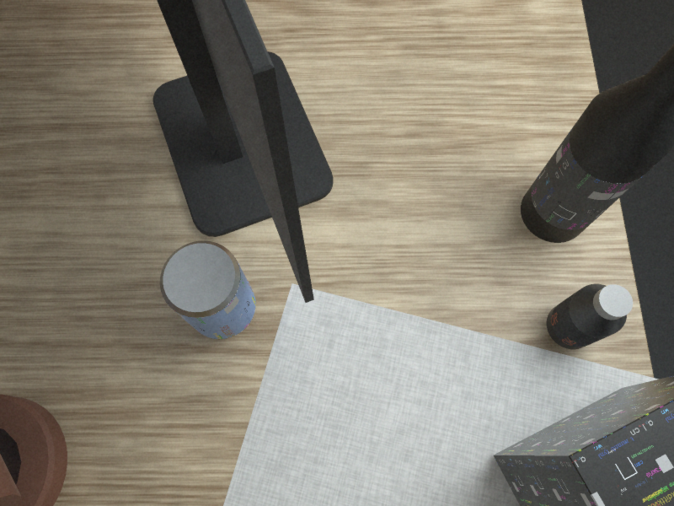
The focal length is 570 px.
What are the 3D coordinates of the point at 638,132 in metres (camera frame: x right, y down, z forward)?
(0.239, -0.095, 0.449)

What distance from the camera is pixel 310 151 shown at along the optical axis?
0.674 m

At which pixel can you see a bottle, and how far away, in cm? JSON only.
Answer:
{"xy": [589, 315], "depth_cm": 52.8}

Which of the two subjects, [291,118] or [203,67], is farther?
[291,118]

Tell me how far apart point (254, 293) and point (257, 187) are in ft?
0.408

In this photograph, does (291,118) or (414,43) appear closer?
(291,118)

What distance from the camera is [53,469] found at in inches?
21.18

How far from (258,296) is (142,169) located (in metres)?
0.214

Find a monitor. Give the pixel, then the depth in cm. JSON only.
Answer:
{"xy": [229, 171], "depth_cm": 66.6}

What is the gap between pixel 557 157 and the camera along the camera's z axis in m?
0.547

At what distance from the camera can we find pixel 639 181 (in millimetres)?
1474

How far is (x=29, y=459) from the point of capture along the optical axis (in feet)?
1.763

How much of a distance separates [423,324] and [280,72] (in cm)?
35.8

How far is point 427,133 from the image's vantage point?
0.693 meters

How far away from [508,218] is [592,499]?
1.145ft

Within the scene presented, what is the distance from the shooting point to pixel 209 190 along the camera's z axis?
0.658 meters

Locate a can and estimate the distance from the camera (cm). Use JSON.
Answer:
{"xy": [208, 289], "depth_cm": 51.4}

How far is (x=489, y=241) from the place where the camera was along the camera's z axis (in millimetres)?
645

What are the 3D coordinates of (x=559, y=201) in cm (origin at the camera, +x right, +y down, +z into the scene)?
(22.3, -5.2, 56.6)

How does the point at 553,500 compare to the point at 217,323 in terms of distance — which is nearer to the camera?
the point at 553,500
